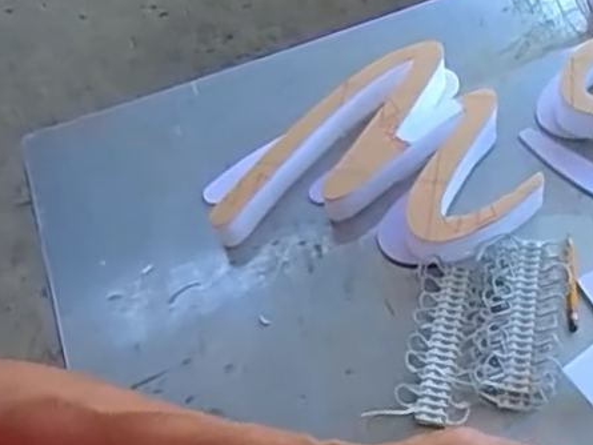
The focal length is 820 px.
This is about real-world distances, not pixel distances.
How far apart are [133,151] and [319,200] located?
20.0cm

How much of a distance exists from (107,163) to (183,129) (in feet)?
0.27

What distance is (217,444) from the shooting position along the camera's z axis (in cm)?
38.2

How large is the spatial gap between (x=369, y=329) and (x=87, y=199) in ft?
1.02

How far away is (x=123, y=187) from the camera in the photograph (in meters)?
0.82

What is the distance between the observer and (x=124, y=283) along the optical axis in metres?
0.77

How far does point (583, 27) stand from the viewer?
847 mm

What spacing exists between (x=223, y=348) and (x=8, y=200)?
3.922 ft

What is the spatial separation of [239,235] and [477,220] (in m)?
0.22

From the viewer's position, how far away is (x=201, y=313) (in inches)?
28.89

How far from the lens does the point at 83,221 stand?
80.7 centimetres

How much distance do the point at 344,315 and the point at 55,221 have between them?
0.30m

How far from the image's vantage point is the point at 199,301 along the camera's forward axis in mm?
743

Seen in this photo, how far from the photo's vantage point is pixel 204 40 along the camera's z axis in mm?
1951

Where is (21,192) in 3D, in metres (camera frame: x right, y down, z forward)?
(-0.563, -0.067, 1.768)

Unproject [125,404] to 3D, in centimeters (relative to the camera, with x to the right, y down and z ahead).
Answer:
(-8.0, 8.6, 40.9)

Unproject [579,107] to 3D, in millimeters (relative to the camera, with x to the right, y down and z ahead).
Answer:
(268, -110, 747)

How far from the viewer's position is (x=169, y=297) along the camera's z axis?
29.61 inches
